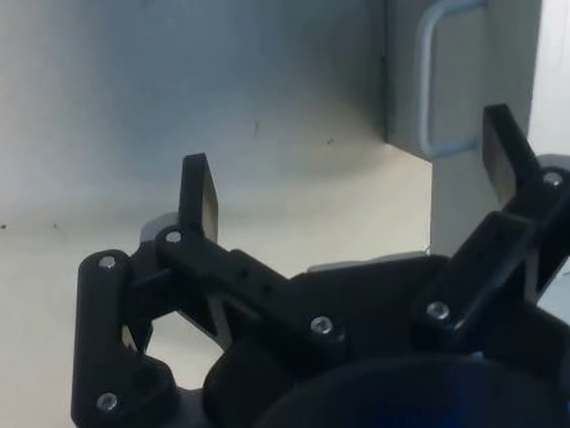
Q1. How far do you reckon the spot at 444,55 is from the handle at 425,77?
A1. 19 mm.

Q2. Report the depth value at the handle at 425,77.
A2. 344 mm.

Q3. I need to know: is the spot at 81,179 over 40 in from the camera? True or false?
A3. False.

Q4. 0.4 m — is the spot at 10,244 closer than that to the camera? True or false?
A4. False.

